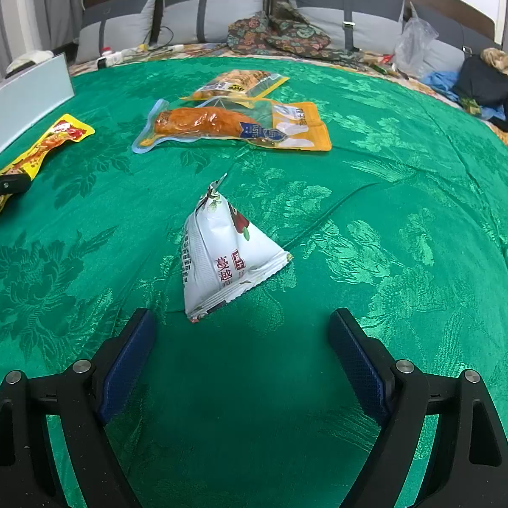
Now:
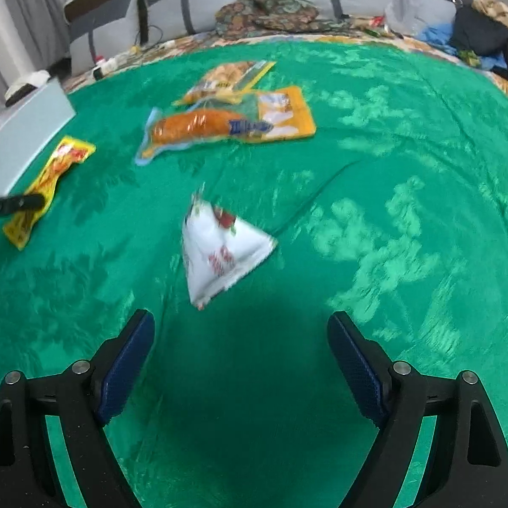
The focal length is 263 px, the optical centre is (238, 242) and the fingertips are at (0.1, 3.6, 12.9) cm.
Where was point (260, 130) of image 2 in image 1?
[273, 138]
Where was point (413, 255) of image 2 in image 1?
[426, 286]
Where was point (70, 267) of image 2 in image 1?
[40, 252]
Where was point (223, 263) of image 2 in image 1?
[233, 271]
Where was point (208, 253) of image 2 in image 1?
[217, 257]
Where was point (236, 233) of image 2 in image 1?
[249, 238]
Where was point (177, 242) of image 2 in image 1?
[171, 241]
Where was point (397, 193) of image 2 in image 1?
[410, 222]
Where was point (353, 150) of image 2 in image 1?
[368, 173]
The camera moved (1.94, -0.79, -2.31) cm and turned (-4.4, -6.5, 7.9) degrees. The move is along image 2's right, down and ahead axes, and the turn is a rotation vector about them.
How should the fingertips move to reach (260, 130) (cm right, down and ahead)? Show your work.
Match in image 1: (273, 138)
Lens distortion: small
Without the rotation = (273, 138) rotated by (4.4, 6.5, -7.9) degrees = (289, 105)
Shift in x = 289 - 260 = 29 px
Pixels from centre = 289 - 238 = 51 px
Depth = (focal length * move right - pixels from centre * move ahead) / shift = (263 * 1.94 - 51 * (-2.31)) / 29 = (510.22 - (-117.81)) / 29 = 628.03 / 29 = 21.7 cm
Right of the camera ≈ 2.0 cm
Down from the camera ≈ -10.0 cm
From the fingertips = (right, down, depth) - fingertips = (2.0, -10.0, 21.7) - (0.1, 3.6, 12.9) = (1.9, -13.6, 8.8) cm
Between the fingers? no
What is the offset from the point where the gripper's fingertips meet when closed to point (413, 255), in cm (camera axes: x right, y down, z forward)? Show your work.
Match in image 1: (426, 286)
Lens distortion: too large to triangulate
Depth by eye ≈ 13.7 cm
Right of the camera ≈ 10.9 cm
Down from the camera ≈ 0.8 cm
From the fingertips = (right, down, depth) - fingertips = (10.9, 0.8, 13.7) - (0.1, 3.6, 12.9) = (10.8, -2.8, 0.8) cm
Between the fingers? no
